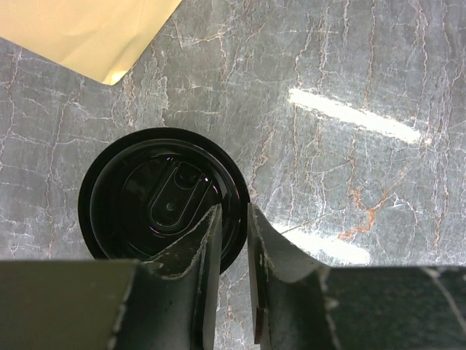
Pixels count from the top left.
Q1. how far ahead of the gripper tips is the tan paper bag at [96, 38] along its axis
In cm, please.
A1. ~4.6 cm

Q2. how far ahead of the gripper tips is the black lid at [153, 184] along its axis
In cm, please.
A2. ~1.8 cm

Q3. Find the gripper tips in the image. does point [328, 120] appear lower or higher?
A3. Higher

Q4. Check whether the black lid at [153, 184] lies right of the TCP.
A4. No

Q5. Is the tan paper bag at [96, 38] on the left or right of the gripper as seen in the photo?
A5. Left

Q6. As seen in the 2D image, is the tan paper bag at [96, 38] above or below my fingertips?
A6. Above

